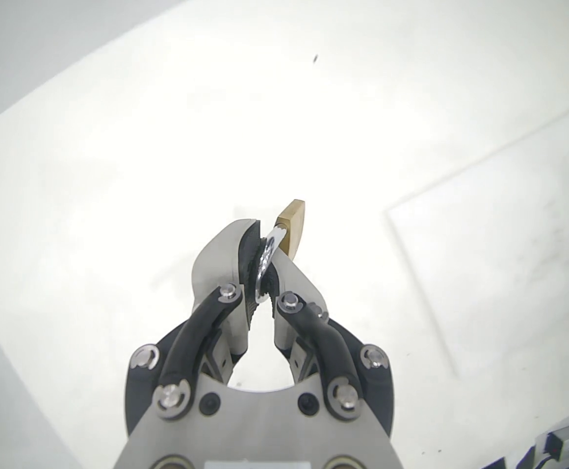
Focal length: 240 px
**What's the camera depth reading for the silver shackle located at (262, 265)?**
Measured from the camera, the silver shackle located at (262, 265) is 10.1 centimetres away.

**The spot at (435, 151) — depth?**
The scene depth at the spot at (435, 151) is 22.0 centimetres.

**How far is the spot at (369, 238) from me, looking through this camera?**
The spot at (369, 238) sits 22.2 centimetres from the camera.

**Straight-line distance, the spot at (387, 30) to the silver shackle located at (262, 265)?**
The estimated distance from the silver shackle located at (262, 265) to the spot at (387, 30) is 24.1 centimetres.

**How far does the spot at (139, 289) sit from the spot at (454, 88)?**
The distance from the spot at (454, 88) to the spot at (139, 289) is 34.5 centimetres.

**What depth does the camera see the spot at (454, 88) at?**
The photo places the spot at (454, 88) at a depth of 21.6 centimetres.

**How much distance separates the camera from the spot at (387, 30)?**
The z-distance from the camera to the spot at (387, 30) is 20.6 centimetres.

